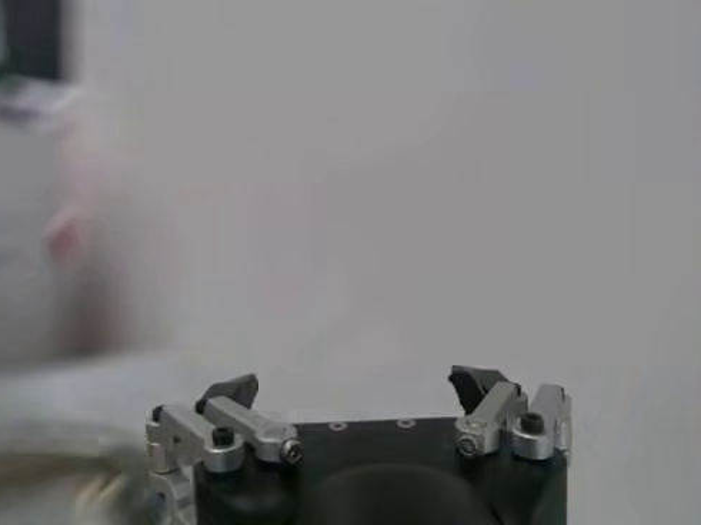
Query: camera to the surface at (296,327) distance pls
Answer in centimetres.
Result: 50.4
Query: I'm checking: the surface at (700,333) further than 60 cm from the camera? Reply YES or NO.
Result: NO.
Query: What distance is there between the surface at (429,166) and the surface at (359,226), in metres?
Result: 0.089
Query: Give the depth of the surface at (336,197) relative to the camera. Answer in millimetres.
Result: 443
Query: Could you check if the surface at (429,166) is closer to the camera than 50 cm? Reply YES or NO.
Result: YES.
